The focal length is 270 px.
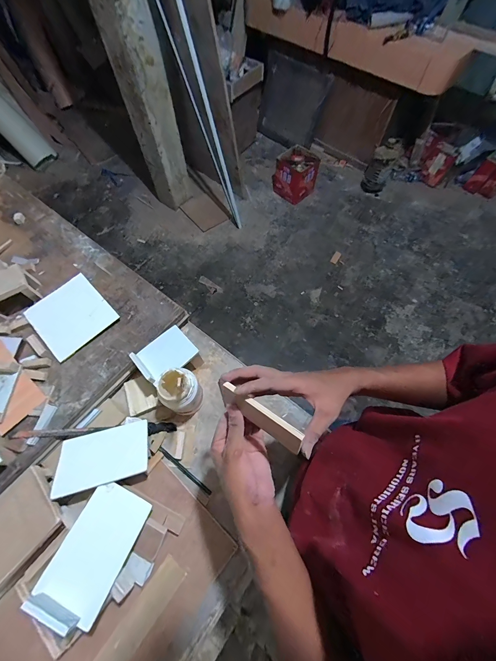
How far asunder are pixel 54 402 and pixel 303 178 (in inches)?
80.30

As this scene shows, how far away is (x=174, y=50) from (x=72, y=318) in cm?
149.0

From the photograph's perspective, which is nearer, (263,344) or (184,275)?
(263,344)

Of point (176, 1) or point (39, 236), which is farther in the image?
point (176, 1)

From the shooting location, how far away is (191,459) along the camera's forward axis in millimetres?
552

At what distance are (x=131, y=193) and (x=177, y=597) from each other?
7.490 feet

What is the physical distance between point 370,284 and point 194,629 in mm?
1767

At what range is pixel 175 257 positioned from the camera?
1.831m

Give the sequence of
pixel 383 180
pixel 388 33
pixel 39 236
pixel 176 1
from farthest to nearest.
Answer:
pixel 383 180 → pixel 388 33 → pixel 176 1 → pixel 39 236

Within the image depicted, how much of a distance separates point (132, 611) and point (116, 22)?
201.5 centimetres

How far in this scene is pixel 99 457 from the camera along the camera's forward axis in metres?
0.505

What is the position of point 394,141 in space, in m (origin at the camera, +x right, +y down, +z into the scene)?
(1.053, -1.364, 1.909)

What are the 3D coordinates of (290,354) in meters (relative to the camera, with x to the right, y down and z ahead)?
(0.248, 0.141, 1.544)

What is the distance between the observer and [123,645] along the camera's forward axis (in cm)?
42.0

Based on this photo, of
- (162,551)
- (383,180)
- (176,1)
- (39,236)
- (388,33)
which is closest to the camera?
(162,551)

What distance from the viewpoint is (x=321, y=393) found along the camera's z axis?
1.064 feet

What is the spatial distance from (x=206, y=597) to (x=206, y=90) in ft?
6.323

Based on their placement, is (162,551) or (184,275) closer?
(162,551)

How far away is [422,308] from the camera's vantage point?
1663 millimetres

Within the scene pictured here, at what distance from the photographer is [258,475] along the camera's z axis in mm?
326

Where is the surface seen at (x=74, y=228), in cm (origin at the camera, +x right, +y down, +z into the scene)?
(-50.3, -29.5, 76.9)

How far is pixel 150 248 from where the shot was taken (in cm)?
186.2

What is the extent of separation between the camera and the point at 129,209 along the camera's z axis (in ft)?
6.450
